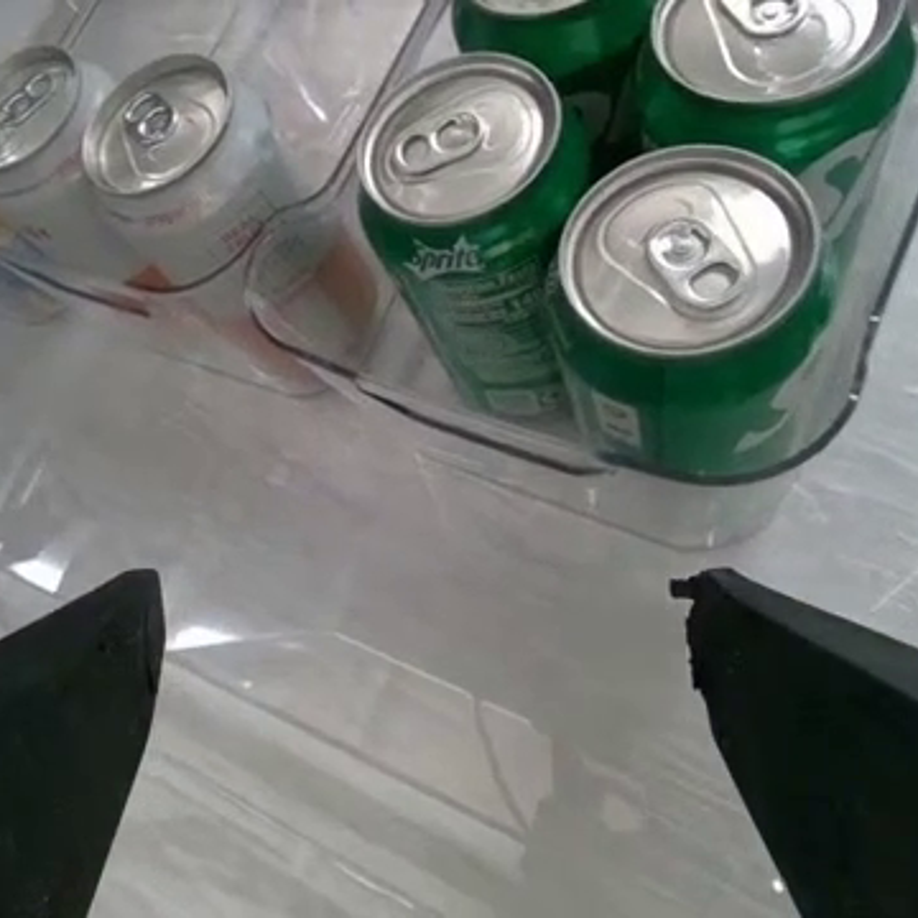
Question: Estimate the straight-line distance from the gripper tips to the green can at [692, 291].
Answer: about 112 mm

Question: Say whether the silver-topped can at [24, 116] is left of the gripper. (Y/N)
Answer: Y

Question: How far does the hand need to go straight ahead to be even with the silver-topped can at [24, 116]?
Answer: about 219 mm

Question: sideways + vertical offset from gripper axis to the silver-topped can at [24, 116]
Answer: 128 mm left, 67 mm up

